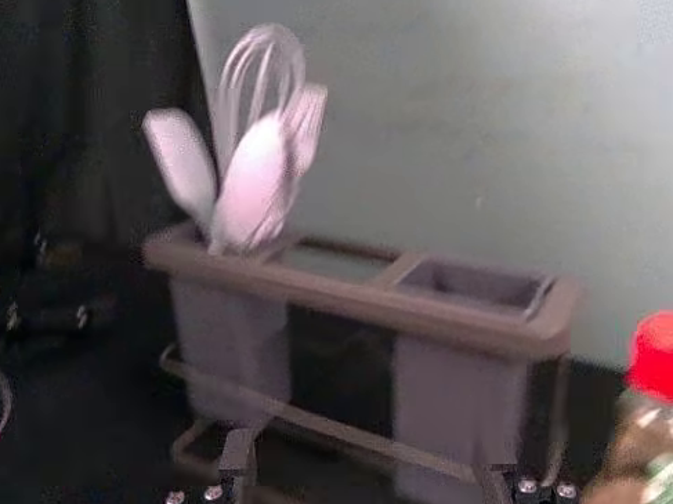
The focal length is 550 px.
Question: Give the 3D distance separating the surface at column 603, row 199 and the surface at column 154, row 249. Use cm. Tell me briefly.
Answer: Somewhere around 61.1 centimeters.

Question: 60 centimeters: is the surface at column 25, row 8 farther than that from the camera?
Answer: Yep

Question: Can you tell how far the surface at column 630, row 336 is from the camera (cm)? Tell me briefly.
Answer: That's 76.0 centimeters.

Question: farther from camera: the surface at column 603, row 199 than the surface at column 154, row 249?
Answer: Yep

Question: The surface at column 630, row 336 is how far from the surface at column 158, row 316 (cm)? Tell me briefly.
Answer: I'd say 62.7 centimeters.

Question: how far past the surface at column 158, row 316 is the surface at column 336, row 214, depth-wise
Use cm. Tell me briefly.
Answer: I'd say 37.6 centimeters.

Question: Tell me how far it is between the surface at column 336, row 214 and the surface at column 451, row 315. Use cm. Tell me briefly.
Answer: About 71.8 centimeters.

